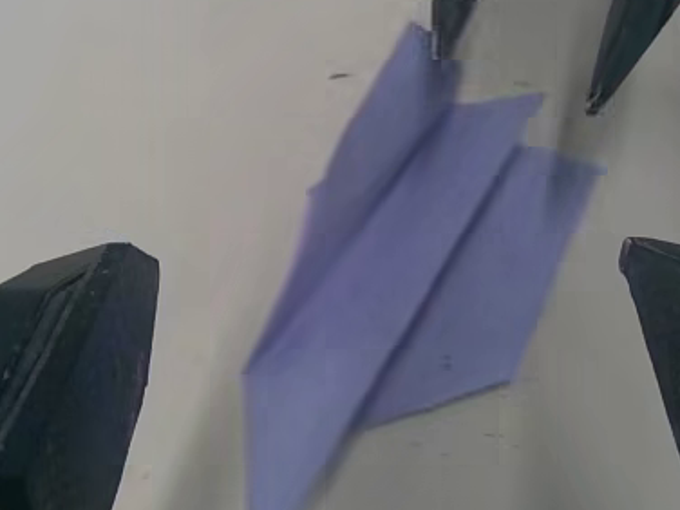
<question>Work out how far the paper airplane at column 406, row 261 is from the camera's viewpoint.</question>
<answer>0.208 m</answer>
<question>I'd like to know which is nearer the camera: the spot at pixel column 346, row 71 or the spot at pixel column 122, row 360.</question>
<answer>The spot at pixel column 122, row 360</answer>
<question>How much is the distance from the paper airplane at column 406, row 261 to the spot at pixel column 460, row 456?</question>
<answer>0.058 m</answer>
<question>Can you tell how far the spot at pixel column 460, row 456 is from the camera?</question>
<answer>0.173 m</answer>
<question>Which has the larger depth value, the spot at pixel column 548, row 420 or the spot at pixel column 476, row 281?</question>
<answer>The spot at pixel column 476, row 281</answer>
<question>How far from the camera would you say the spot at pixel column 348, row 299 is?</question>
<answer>0.204 m</answer>
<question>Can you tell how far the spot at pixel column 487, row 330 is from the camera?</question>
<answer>0.191 m</answer>
